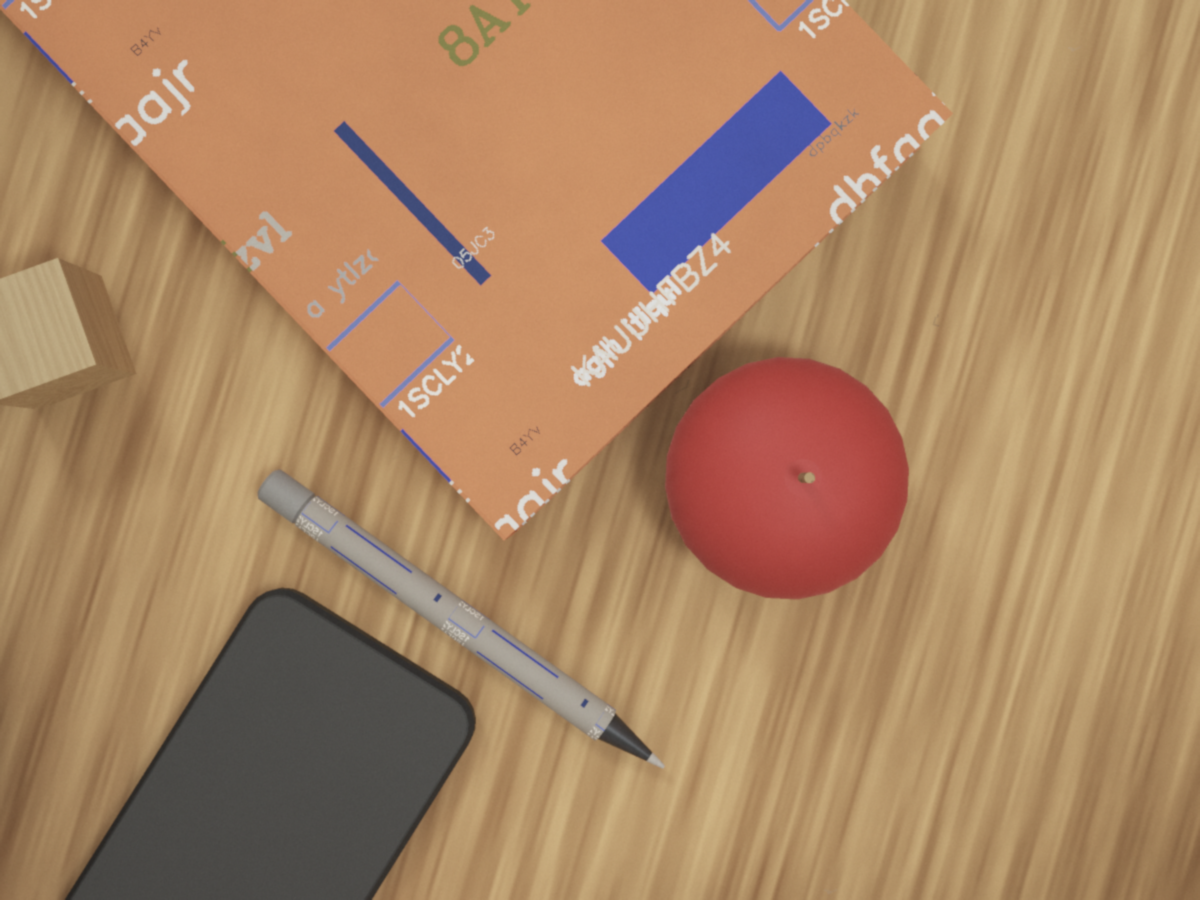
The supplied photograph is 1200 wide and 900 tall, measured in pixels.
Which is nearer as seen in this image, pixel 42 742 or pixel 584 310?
pixel 584 310

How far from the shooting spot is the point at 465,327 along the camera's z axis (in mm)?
338

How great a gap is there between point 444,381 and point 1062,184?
186 mm

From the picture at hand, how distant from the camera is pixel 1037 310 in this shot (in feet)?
1.222

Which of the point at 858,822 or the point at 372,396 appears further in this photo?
the point at 858,822

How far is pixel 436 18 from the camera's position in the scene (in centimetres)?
33.9

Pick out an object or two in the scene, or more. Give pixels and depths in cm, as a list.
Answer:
- pen (450,614): 36.0 cm

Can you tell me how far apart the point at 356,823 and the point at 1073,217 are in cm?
26.6

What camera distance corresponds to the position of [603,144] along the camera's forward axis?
1.111ft

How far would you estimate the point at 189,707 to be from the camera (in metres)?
0.362

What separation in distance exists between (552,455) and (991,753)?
15.4 centimetres

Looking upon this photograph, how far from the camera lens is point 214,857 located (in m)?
0.361

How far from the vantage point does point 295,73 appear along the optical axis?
33.9 centimetres

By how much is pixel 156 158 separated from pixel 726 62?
0.495 feet

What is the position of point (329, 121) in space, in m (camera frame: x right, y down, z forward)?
(-0.071, -0.086, 0.339)

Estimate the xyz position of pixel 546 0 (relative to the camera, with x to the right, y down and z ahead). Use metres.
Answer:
(-0.014, -0.118, 0.340)

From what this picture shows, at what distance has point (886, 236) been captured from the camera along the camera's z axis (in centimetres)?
37.3
